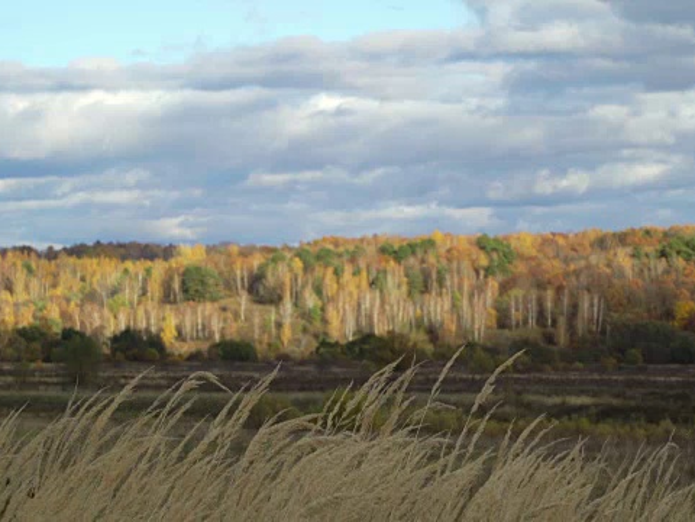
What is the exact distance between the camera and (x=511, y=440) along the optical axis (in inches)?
1369

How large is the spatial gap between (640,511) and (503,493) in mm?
3347

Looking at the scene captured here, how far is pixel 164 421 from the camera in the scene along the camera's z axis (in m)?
6.44

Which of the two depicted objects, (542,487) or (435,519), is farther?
(542,487)

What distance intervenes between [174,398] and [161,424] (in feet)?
1.62

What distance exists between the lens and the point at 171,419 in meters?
6.27

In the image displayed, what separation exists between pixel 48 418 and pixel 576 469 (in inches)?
1246

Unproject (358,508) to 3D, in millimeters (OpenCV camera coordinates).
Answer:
(58, 1324, 6268)

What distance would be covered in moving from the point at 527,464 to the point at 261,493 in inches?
78.0

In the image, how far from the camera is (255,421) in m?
38.5

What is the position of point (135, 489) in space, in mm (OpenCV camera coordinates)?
(-1083, 1164, 5943)

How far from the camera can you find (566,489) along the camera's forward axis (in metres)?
7.20

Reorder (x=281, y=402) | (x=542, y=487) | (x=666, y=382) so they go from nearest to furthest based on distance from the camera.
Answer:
(x=542, y=487) < (x=281, y=402) < (x=666, y=382)

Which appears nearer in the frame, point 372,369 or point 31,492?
point 31,492

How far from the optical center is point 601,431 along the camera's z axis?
36738 millimetres

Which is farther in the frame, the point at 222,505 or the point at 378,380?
the point at 378,380

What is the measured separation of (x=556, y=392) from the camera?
2362 inches

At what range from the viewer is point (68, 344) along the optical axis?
2552 inches

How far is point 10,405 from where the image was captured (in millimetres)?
48496

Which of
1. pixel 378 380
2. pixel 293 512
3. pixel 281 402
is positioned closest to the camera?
pixel 293 512

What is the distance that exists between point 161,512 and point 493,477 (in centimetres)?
215

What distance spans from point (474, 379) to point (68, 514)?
2706 inches

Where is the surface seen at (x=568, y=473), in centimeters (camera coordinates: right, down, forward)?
(153, 147, 814)
